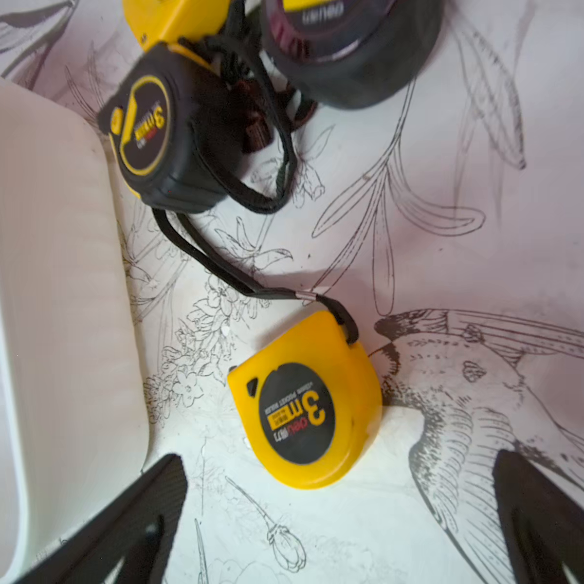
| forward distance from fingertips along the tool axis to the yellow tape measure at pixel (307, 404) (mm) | 27 |
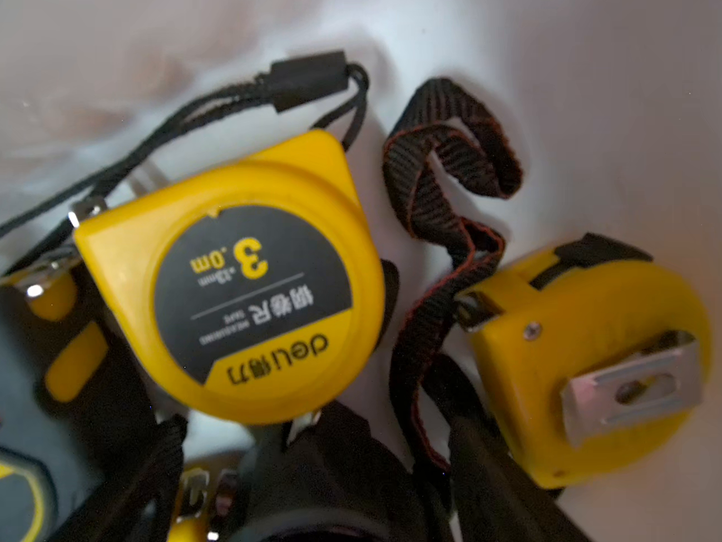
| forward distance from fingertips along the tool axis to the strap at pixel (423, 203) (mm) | 32 |
